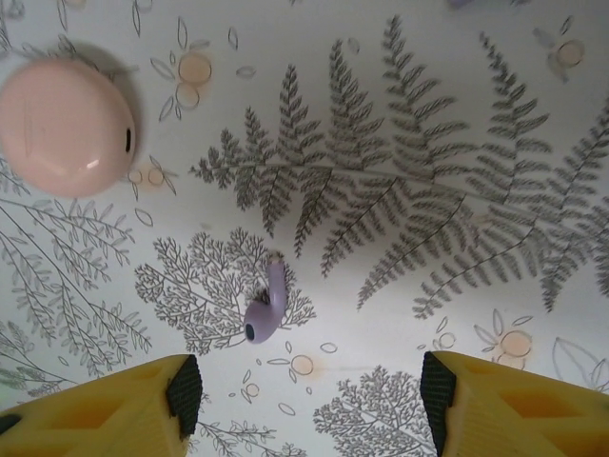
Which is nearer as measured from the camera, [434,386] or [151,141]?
[434,386]

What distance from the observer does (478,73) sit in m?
0.12

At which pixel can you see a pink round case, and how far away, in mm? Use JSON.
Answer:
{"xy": [65, 126], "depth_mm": 129}

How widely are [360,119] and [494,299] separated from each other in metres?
0.08

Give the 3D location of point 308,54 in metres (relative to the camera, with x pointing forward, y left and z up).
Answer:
(0.128, -0.001, 0.060)

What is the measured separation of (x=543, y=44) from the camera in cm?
11.7

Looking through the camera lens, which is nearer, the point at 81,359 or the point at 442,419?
the point at 442,419

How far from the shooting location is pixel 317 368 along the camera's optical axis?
151 mm

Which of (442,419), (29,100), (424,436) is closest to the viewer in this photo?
(442,419)

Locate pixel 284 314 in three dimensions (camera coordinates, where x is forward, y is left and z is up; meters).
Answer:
(0.148, 0.009, -0.034)

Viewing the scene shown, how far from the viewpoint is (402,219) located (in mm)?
134

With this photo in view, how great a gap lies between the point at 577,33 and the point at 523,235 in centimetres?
6.5

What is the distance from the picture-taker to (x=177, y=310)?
156 mm

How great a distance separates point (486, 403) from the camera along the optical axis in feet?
0.21

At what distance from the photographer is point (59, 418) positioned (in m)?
0.06

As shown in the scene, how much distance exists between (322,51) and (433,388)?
0.11 metres

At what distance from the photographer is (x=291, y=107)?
0.13 metres

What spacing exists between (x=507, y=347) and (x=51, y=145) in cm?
18.1
